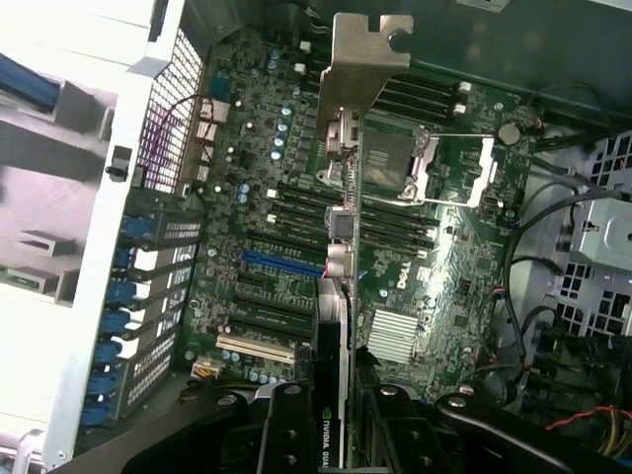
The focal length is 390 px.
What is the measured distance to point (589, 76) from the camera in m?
0.30

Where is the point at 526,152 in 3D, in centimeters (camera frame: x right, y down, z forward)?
(19.9, -8.4, 36.3)

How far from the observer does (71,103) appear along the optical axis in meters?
0.34

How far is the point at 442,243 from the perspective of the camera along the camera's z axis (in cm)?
36.4

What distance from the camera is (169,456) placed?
0.275 feet

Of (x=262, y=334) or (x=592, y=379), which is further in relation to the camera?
(x=262, y=334)

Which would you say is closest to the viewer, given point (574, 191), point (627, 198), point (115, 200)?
point (115, 200)

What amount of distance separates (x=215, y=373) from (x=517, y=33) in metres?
0.36

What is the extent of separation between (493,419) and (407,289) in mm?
275

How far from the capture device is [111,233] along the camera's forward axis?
8.31 inches

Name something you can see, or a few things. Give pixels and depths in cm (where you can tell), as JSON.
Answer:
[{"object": "silver end bracket", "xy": [355, 68]}, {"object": "processor socket", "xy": [449, 168], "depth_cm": 36.2}, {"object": "gpu", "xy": [334, 325], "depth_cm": 13.4}]

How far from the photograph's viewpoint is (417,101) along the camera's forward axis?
0.36 m

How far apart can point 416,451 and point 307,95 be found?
0.33 m

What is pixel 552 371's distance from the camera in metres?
0.30

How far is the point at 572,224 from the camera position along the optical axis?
35.0 cm

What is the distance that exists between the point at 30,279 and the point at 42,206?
0.233ft

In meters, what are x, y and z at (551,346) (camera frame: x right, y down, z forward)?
(0.190, 0.084, 0.309)

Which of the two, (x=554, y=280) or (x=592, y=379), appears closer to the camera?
(x=592, y=379)
